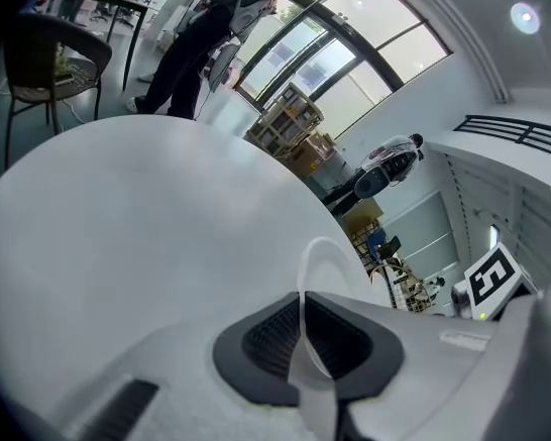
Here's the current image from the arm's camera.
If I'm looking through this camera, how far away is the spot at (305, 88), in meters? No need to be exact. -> 2.52 meters or so.
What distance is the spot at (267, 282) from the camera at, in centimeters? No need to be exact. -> About 14 centimeters.
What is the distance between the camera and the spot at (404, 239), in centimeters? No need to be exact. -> Estimated at 326 centimeters.
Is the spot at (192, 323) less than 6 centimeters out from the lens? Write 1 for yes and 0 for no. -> 0
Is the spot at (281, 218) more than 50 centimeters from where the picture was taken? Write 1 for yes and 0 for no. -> 0
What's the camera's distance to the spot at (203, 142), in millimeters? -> That's 163 millimeters.
